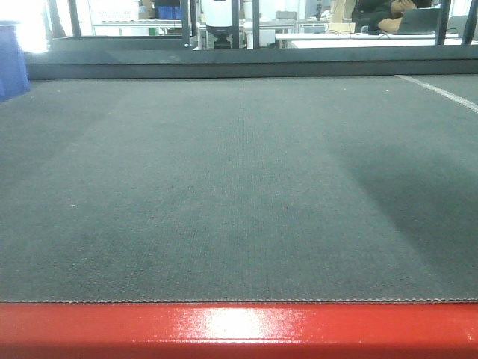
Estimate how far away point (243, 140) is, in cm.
60.4
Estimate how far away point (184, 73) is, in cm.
107.3
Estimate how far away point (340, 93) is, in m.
0.902
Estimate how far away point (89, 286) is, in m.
0.276
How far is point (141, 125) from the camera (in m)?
0.689
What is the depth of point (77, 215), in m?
0.381
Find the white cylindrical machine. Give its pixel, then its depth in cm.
(218, 15), 290.4 cm
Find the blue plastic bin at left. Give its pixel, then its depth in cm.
(15, 80), 87.4 cm
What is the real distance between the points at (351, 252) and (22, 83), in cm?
92.4
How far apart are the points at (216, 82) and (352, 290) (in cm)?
89.6
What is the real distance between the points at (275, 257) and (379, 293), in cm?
8.3
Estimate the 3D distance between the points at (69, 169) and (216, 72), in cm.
66.3
